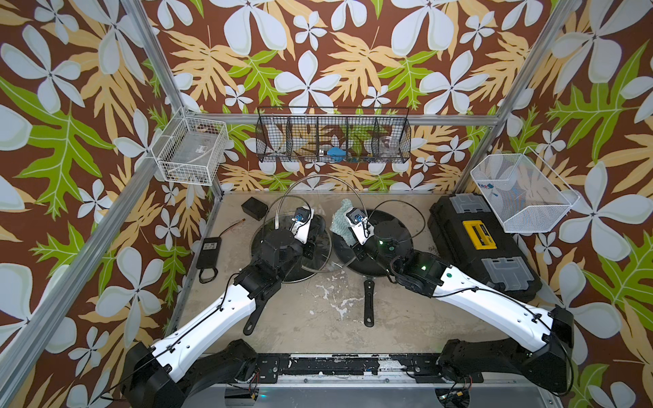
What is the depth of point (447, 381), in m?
0.726
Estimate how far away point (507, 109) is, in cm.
91.1
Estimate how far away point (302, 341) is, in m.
0.816
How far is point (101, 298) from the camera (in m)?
0.599
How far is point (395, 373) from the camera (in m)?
0.759
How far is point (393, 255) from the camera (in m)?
0.530
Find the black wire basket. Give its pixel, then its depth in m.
(337, 135), 1.020 m
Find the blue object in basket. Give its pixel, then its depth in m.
(337, 153), 0.952 m
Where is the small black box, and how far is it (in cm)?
(257, 210), 110.0 cm
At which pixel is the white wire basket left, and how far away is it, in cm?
(191, 150), 87.1 cm
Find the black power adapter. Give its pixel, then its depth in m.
(209, 253), 1.001 m
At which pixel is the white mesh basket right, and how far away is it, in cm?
(526, 195), 83.2 cm
